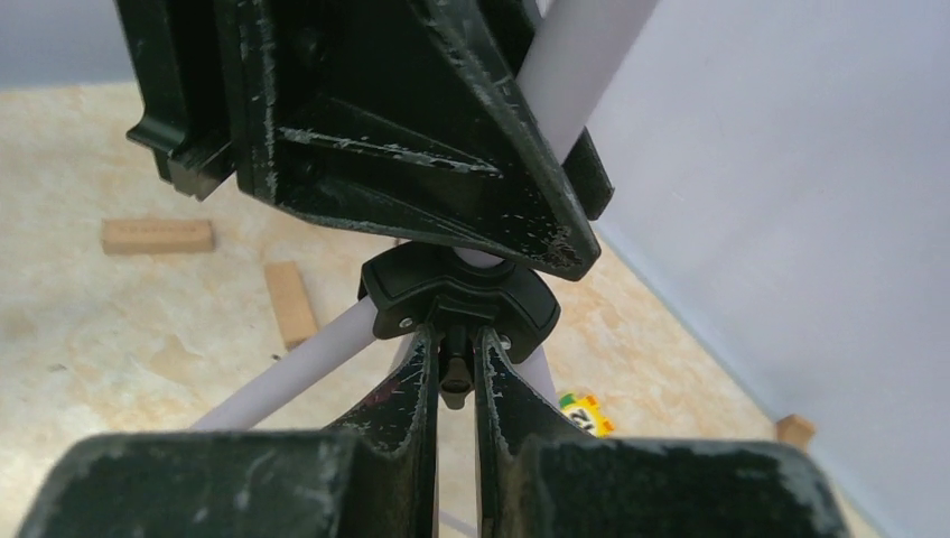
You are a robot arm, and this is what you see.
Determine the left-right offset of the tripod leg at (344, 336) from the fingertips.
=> left 0.036m
